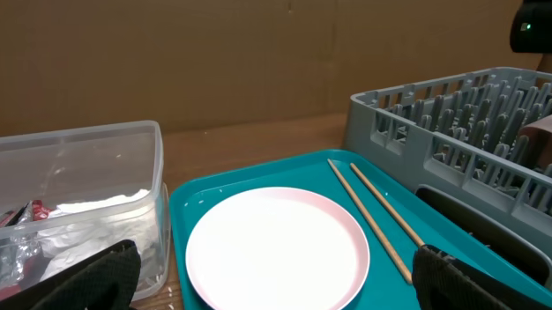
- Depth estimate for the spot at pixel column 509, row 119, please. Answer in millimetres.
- 617 mm from the camera.
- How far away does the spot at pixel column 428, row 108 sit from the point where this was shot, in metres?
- Approximately 0.565 m.
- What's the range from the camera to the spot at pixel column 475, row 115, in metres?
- It's roughly 0.607 m from the lens.
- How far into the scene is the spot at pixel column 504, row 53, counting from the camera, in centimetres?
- The camera is 74.9 cm from the spot at pixel column 504, row 53.
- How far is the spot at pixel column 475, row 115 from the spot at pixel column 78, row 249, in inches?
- Roughly 28.4 in in a straight line.
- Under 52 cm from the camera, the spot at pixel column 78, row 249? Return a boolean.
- true
